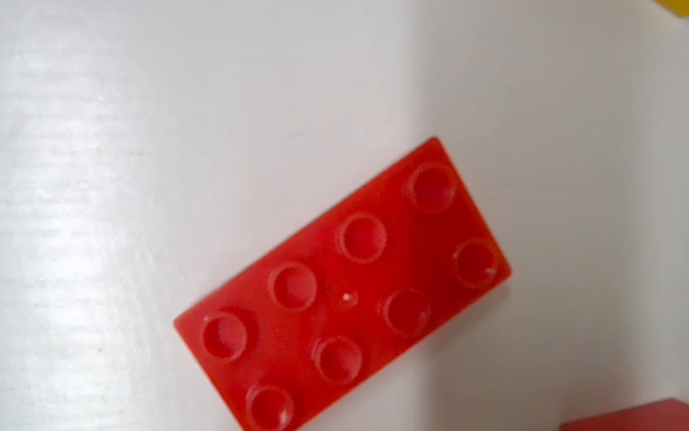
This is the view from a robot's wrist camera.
Input: Find the distance between the spot at pixel 479,351 and the camera. (Unit: centimeters) Reply in plain English.
Output: From the lens, the spot at pixel 479,351 is about 12.7cm away.
Input: Please determine whether the spot at pixel 420,96 is closer to the camera than the spot at pixel 333,302. True or false?
Output: False.
Input: Say the depth of the spot at pixel 644,367. (Unit: centimeters) Reply in plain English.
Output: The spot at pixel 644,367 sits 13.5cm from the camera.
Input: From the camera, how far is the spot at pixel 318,21, in centimeters? Reply in plain English.
Output: From where the picture was taken, the spot at pixel 318,21 is about 12.3cm away.
Input: Along the viewing direction, how far away is the spot at pixel 204,260, in centimeters? Reply in plain English.
Output: The depth of the spot at pixel 204,260 is 11.6cm.
Input: The spot at pixel 123,66 is how far from the camera, in centimeters? Reply in plain English.
Output: The spot at pixel 123,66 sits 11.4cm from the camera.
